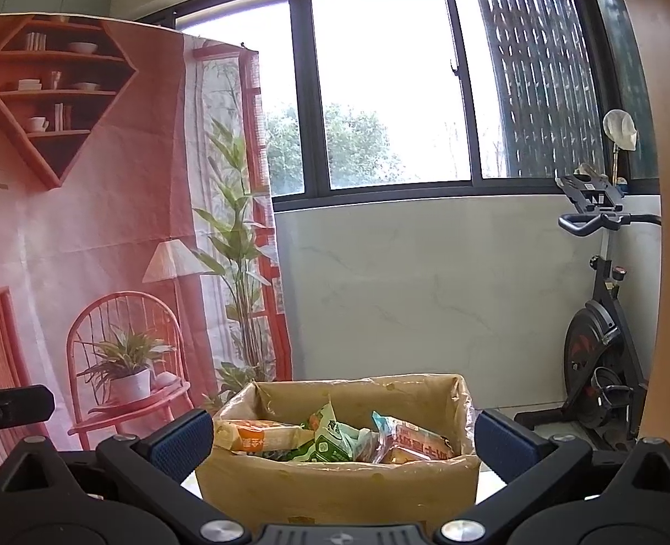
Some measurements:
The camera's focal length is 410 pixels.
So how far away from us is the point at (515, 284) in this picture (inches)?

65.2 inches

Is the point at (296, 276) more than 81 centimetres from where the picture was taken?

Yes

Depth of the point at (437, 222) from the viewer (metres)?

1.686 metres

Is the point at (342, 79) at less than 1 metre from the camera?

No

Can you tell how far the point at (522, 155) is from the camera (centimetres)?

173.6 centimetres

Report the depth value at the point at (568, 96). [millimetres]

1652 millimetres

